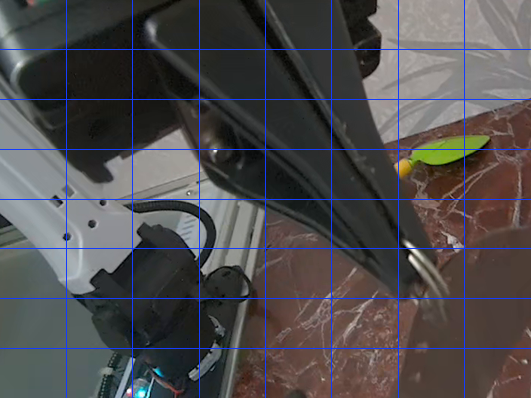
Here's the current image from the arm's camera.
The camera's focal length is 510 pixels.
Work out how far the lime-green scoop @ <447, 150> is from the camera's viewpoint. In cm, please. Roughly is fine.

60 centimetres

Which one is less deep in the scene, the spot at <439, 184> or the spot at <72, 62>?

the spot at <72, 62>

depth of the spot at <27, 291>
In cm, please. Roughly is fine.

83 centimetres

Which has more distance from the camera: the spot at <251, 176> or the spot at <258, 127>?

the spot at <251, 176>

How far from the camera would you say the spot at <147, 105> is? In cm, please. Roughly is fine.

16 centimetres

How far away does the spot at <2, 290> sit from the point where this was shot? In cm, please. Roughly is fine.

86 centimetres

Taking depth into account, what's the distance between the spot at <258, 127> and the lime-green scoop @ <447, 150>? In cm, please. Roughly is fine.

53 centimetres

